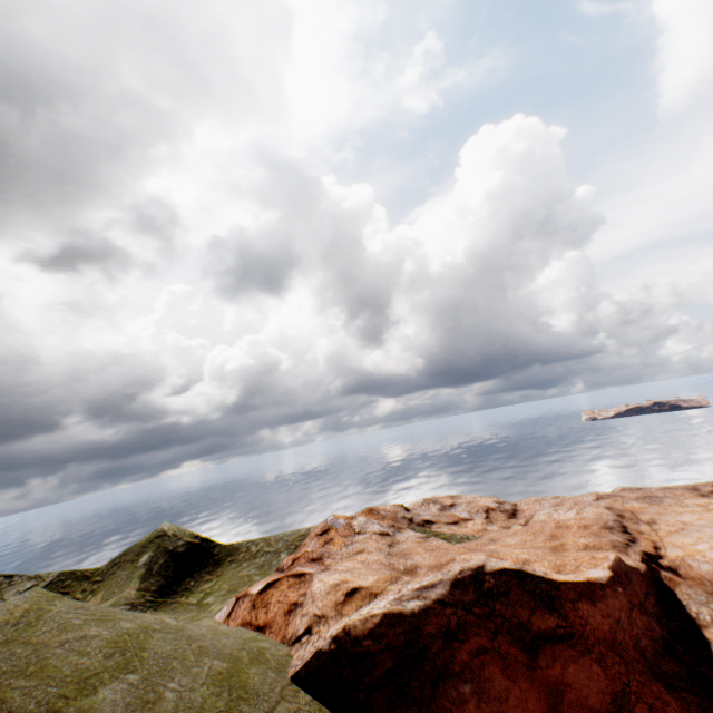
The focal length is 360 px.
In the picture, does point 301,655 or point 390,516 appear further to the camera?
point 390,516

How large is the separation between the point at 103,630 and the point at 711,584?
119 feet

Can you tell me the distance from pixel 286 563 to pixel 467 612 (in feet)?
37.5

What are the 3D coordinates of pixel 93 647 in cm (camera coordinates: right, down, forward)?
(-810, 896, 1096)

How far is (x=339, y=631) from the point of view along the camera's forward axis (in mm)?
14203

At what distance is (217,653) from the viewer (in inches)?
508

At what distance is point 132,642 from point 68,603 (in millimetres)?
3114

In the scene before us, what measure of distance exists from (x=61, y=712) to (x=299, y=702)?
697cm

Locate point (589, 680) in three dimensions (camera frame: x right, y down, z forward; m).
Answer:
(9.97, 13.82, 15.23)

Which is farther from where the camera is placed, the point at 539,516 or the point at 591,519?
the point at 539,516

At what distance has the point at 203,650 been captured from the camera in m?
12.8

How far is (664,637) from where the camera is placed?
19.4m

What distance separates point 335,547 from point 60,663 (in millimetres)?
16480

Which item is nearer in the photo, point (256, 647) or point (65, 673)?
point (65, 673)

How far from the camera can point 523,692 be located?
46.6 feet

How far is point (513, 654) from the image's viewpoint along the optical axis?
1515cm

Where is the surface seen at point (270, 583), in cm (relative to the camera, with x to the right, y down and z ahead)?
(-464, 1217, 1914)

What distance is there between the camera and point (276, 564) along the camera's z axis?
28203 mm

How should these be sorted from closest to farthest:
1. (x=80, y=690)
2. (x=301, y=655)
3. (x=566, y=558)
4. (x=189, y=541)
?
1. (x=80, y=690)
2. (x=301, y=655)
3. (x=566, y=558)
4. (x=189, y=541)

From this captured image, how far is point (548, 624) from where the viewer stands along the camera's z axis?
1611cm

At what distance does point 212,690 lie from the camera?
36.2ft

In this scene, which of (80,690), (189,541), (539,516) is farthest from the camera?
(539,516)

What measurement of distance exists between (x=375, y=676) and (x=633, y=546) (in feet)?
82.7
